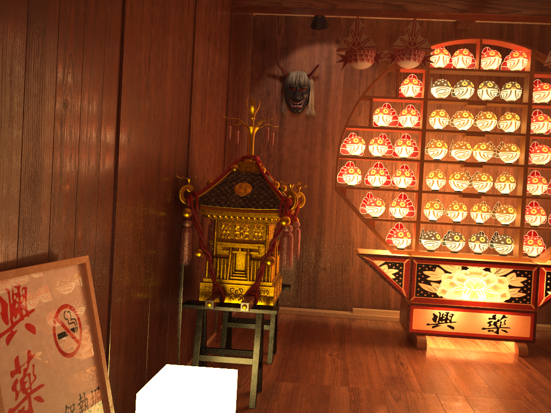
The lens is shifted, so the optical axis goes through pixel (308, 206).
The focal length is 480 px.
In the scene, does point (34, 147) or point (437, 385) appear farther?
point (437, 385)

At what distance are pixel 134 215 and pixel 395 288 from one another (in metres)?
2.01

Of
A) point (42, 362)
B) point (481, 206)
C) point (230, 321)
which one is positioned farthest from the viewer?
point (481, 206)

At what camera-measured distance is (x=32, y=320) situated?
45.4 inches

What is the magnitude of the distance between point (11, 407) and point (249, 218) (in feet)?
4.75

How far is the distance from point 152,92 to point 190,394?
119 centimetres

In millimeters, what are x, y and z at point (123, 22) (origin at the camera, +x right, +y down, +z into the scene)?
(-652, -647, 1675)

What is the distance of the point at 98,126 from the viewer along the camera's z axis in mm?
1547

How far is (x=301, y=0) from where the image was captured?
325 cm

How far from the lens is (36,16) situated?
1.21m

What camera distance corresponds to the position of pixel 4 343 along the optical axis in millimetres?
1061

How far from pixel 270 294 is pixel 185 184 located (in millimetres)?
722

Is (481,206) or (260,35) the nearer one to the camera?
(481,206)

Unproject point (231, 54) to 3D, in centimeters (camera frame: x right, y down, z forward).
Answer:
(-54, -106, 330)

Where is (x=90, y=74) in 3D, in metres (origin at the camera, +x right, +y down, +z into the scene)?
(-0.68, -0.41, 1.48)

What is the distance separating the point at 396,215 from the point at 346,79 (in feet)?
4.39

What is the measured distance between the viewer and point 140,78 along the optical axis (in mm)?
1854

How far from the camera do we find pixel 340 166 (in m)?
4.07

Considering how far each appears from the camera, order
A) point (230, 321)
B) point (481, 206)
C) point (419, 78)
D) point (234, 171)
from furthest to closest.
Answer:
1. point (419, 78)
2. point (481, 206)
3. point (230, 321)
4. point (234, 171)

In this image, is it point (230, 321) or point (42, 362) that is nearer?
point (42, 362)

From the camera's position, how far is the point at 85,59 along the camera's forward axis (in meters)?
1.45

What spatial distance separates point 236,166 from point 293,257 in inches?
26.1

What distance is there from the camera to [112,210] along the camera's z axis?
168cm
